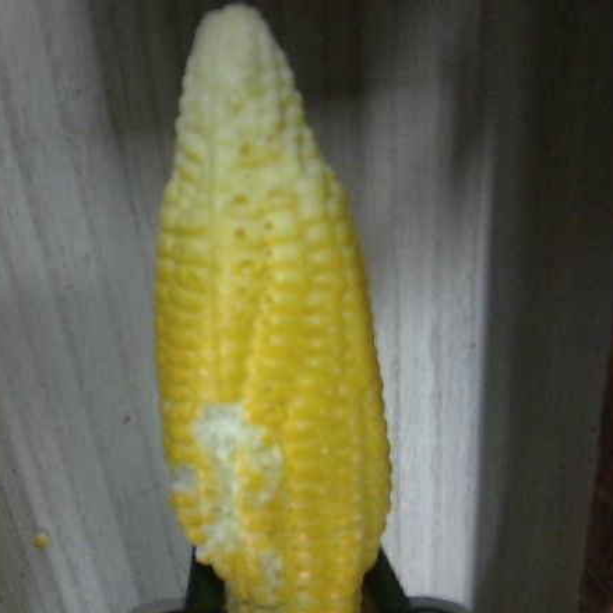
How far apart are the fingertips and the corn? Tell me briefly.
Close to 67 millimeters.
